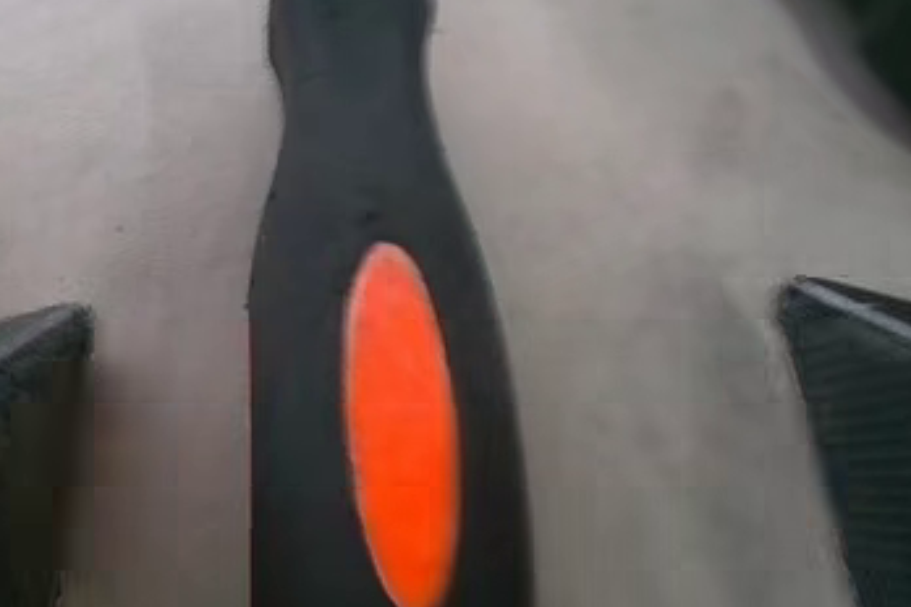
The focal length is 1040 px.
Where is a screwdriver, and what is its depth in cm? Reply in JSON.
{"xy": [388, 464], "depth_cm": 8.5}
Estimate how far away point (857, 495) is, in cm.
8.3
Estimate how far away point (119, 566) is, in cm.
9.2
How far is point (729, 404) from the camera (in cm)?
10.2
